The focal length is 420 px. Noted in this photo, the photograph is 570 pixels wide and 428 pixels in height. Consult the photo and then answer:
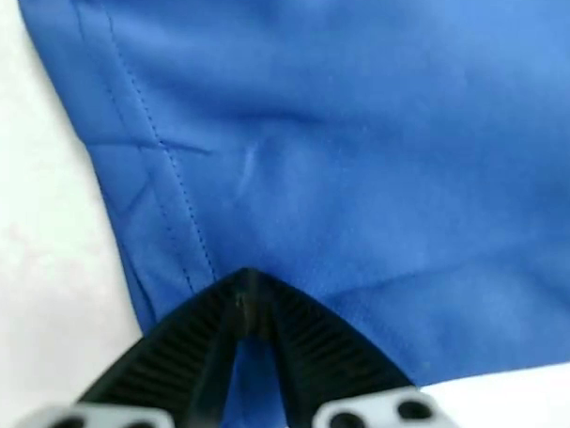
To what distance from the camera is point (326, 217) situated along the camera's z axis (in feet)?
0.42

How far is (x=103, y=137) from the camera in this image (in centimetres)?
12.5

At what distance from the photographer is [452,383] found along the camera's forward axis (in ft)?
0.42

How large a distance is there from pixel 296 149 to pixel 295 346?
59 mm

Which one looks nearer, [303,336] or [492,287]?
[303,336]

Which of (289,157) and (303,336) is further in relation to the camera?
(289,157)

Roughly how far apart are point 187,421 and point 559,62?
0.13m

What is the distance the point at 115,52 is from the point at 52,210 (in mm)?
51

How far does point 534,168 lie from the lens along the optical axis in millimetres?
126

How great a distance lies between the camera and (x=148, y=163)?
0.13 metres

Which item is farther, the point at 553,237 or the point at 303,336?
the point at 553,237

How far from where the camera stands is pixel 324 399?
0.264ft

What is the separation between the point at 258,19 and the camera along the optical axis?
0.401 feet

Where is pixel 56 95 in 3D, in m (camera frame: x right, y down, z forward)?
(-0.067, -0.035, 0.123)

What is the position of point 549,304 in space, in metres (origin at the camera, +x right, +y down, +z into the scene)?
(0.079, 0.027, 0.128)

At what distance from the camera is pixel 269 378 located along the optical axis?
0.13 meters

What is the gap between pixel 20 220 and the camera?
131 mm

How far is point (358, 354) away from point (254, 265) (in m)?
0.05

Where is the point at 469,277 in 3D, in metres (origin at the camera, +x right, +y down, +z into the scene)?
(0.055, 0.019, 0.129)

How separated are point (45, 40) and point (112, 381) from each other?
0.318ft

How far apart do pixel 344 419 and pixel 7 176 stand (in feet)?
0.39
